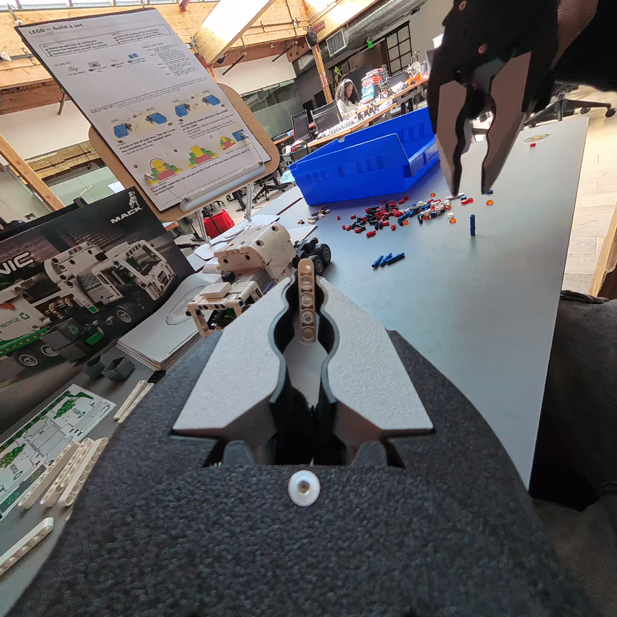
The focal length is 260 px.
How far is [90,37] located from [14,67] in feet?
20.385

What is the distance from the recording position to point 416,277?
280mm

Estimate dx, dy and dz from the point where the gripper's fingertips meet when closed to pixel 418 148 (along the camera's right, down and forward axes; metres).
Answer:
(0.255, -0.354, 0.445)

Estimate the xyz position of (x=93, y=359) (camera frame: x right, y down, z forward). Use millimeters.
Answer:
(-306, 73, 369)

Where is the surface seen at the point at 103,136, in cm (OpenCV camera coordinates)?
(-39.7, -33.4, 50.3)

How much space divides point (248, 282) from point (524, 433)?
0.728 feet

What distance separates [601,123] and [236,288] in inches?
142.74

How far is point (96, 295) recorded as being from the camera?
405 millimetres

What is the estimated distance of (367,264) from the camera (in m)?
0.340

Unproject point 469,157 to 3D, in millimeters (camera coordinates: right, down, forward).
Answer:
(320, -300, 515)

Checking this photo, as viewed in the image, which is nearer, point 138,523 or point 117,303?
point 138,523

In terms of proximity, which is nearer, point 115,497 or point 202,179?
point 115,497

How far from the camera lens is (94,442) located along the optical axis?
0.827 ft

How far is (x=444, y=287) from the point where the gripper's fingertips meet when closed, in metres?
0.167

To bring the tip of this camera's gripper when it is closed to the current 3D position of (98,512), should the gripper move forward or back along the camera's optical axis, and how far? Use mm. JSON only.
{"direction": "back", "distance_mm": 103}

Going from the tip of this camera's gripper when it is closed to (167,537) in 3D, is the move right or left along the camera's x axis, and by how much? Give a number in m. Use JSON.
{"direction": "left", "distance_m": 0.024}

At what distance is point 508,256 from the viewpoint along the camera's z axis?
10.00 inches

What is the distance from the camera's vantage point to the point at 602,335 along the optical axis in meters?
0.309

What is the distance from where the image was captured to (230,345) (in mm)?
90

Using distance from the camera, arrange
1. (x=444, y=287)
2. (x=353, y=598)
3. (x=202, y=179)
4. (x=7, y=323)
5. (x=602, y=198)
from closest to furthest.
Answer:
(x=353, y=598) → (x=444, y=287) → (x=7, y=323) → (x=202, y=179) → (x=602, y=198)

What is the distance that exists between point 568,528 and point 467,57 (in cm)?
42.3

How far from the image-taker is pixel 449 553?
0.042 meters

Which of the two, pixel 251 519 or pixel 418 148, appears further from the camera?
pixel 418 148

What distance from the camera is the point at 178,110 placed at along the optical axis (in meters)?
0.562

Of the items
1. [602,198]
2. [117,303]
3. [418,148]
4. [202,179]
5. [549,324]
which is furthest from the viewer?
[602,198]

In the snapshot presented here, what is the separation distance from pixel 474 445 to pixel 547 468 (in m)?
0.386

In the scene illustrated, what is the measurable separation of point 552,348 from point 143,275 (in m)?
0.622
